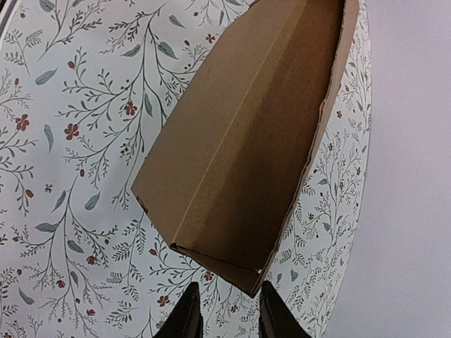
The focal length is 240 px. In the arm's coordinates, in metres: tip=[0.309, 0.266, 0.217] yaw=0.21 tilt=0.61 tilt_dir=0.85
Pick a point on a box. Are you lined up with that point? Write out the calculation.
Box: at (223, 172)
Going straight down, the gripper lands at: (211, 274)
Offset right in the image ~ 0.013 m
Offset up in the image ~ 0.048 m
Image right, in the arm's axes = (cos(yaw), sin(yaw)) = (cos(0.21), sin(0.21)) = (0.978, 0.208)
Image up, in the arm's axes = (-sin(yaw), cos(yaw)) = (-0.208, 0.978)
Move = offset right * image right + offset up * image up = 0.013 * (0.978, 0.208) + 0.048 * (-0.208, 0.978) = (0.003, 0.050) m
Goal = tip + move = (0.309, 0.266) + (0.003, 0.050) = (0.312, 0.316) m
Length of the move = sqrt(0.003**2 + 0.050**2) = 0.050 m
Lined up (within 0.02 m)? 0.050 >= 0.02, so no
